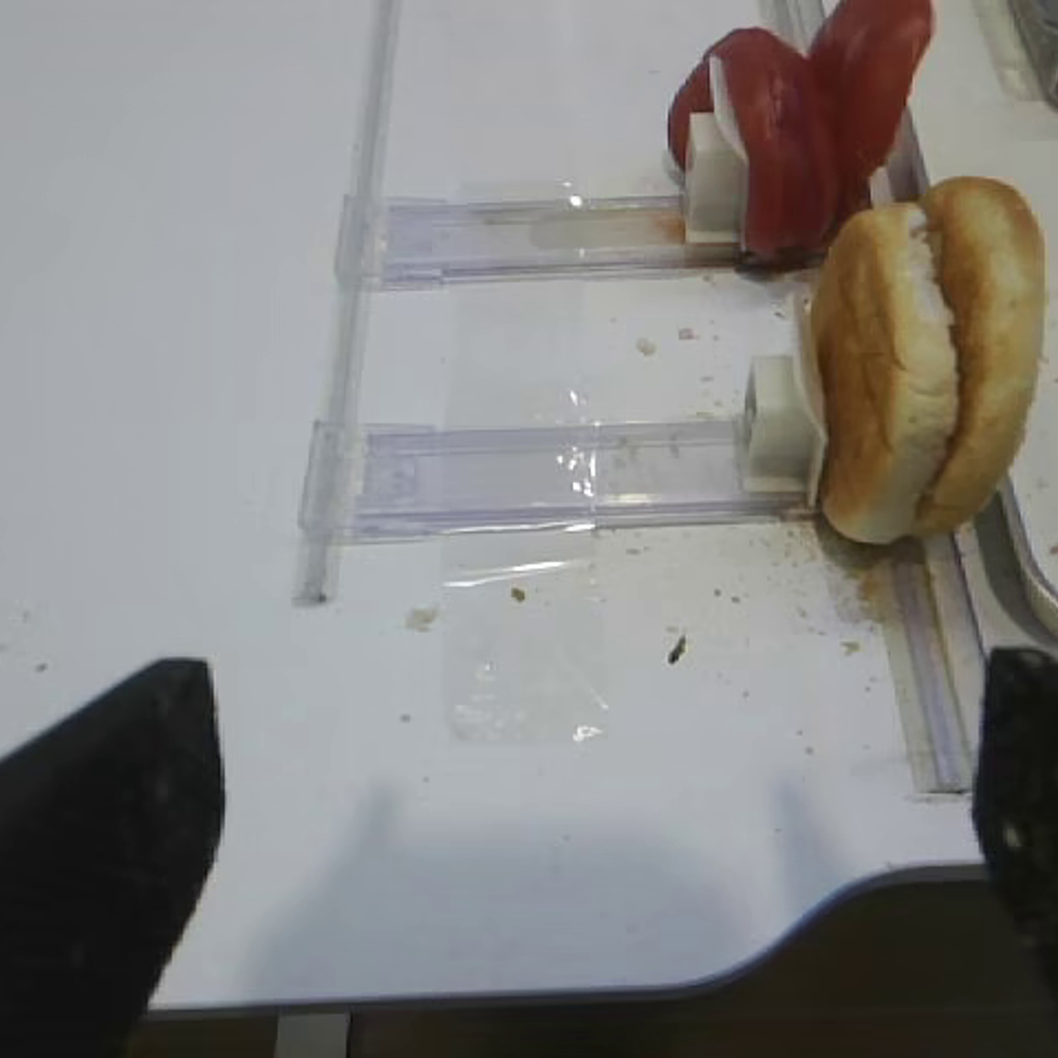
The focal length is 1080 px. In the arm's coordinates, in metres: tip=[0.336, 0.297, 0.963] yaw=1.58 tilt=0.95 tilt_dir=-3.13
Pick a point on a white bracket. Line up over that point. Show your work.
White bracket: at (779, 426)
Where the gripper would land: (598, 968)
Gap right in the image ≈ 0.051 m
Gap up in the image ≈ 0.129 m
Image right, in the arm's axes = (cos(yaw), sin(yaw)) = (cos(1.58), sin(1.58)) = (-0.009, 1.000)
Image up, in the arm's axes = (-sin(yaw), cos(yaw)) = (-1.000, -0.009)
Move = gap right × image right + gap up × image up = 0.051 × (-0.009, 1.000) + 0.129 × (-1.000, -0.009) = (-0.129, 0.050) m
Goal = tip + move = (0.336, 0.297) + (-0.129, 0.050) = (0.207, 0.347) m
Distance to move = √((-0.129)² + 0.050²) = 0.138 m
Already lined up (within 0.02 m)? 0.138 ≥ 0.02, so no
